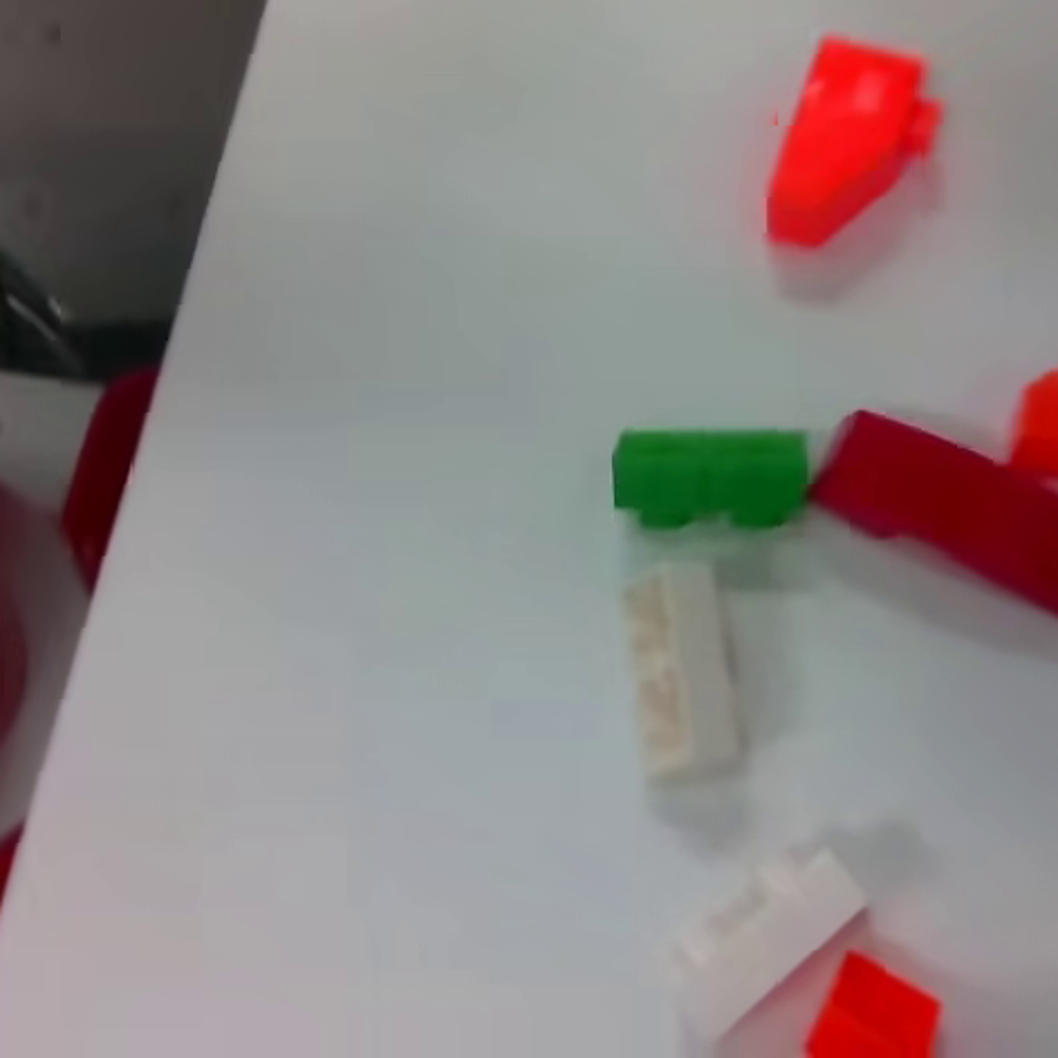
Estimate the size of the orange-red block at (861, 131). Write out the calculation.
Actual span: about 3.3 cm
Edge pixels: (826, 237), (888, 52)
Span in the image = sqrt((888 - 826)^2 + (237 - 52)^2) = 195 px
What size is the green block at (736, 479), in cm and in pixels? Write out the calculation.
Actual span: about 3.1 cm
Edge pixels: (613, 479), (808, 479)
Span in the image = 808 - 613 = 195 px
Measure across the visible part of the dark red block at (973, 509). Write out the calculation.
Actual span: about 1.7 cm
Edge pixels: (952, 558), (993, 463)
Span in the image = sqrt((993 - 952)^2 + (558 - 463)^2) = 103 px
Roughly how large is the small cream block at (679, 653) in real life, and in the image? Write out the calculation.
Actual span: about 3.3 cm
Edge pixels: (669, 563), (694, 774)
Span in the image = sqrt((694 - 669)^2 + (774 - 563)^2) = 212 px
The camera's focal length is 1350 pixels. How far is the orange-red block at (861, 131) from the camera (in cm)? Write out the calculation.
Depth = focal length * actual span / span in the image = 1350 * 3.3 / 195 = 22.8 cm
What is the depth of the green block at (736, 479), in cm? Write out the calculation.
Depth = focal length * actual span / span in the image = 1350 * 3.1 / 195 = 21.5 cm
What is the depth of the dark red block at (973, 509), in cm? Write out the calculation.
Depth = focal length * actual span / span in the image = 1350 * 1.7 / 103 = 22.3 cm
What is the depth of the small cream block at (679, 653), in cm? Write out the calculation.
Depth = focal length * actual span / span in the image = 1350 * 3.3 / 212 = 21.0 cm
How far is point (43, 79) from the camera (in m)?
0.717
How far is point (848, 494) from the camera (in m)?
0.217
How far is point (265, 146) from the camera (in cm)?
25.8
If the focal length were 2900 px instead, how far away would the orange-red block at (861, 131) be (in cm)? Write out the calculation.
Depth = focal length * actual span / span in the image = 2900 * 3.3 / 195 = 49.1 cm
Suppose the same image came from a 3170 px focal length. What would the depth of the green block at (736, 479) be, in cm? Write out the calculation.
Depth = focal length * actual span / span in the image = 3170 * 3.1 / 195 = 50.4 cm
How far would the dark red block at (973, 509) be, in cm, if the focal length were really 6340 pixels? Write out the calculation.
Depth = focal length * actual span / span in the image = 6340 * 1.7 / 103 = 104.6 cm
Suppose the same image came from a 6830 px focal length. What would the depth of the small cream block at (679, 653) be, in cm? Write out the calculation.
Depth = focal length * actual span / span in the image = 6830 * 3.3 / 212 = 106.3 cm
